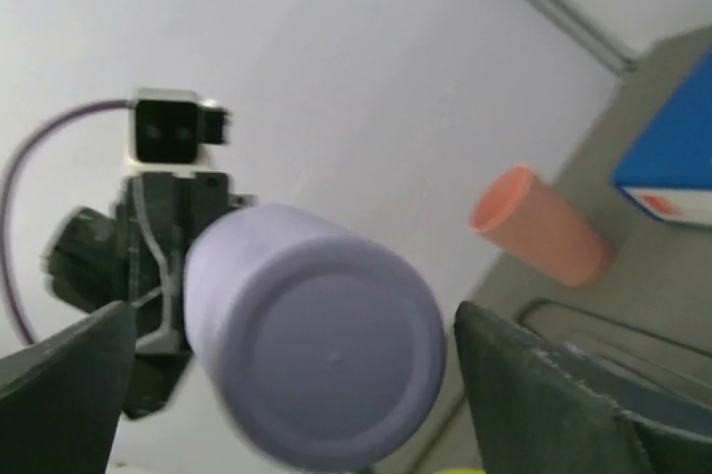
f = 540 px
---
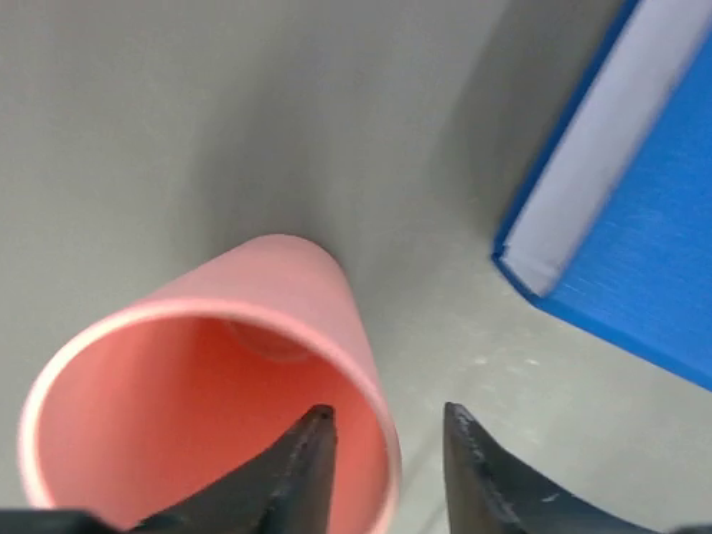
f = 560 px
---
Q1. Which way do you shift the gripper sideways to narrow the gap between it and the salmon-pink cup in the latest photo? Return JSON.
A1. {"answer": "left"}

